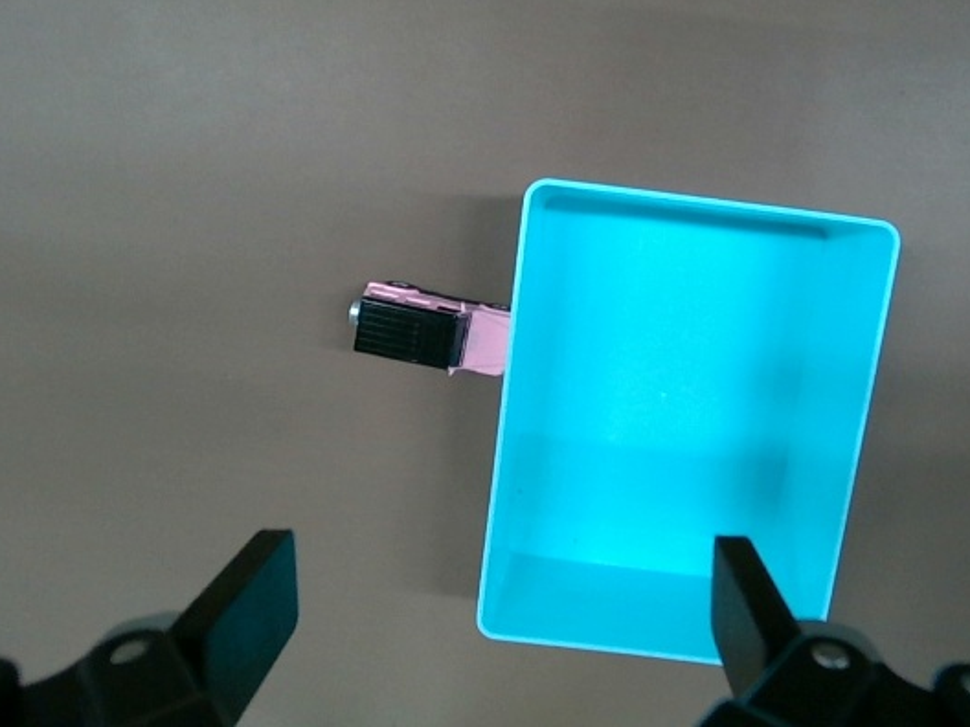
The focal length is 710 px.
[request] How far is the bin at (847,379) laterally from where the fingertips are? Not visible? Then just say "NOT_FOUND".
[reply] 8.1 inches right
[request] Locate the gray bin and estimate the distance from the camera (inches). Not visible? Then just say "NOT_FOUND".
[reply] NOT_FOUND
